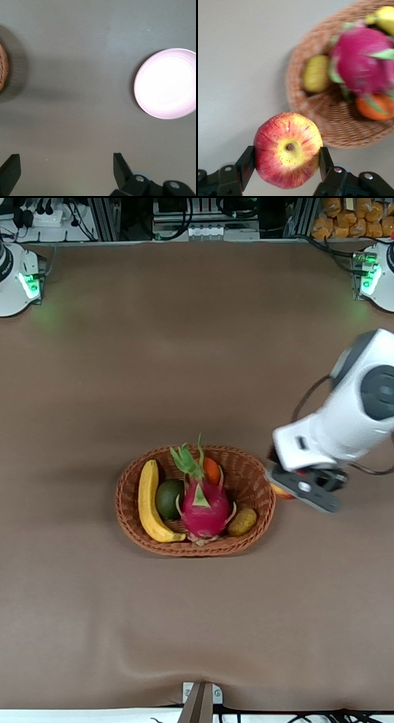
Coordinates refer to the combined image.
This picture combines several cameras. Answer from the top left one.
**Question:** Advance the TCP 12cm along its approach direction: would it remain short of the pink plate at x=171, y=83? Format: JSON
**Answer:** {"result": true}

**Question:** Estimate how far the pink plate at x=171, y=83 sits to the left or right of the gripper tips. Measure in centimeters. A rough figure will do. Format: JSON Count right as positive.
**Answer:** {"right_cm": 28}

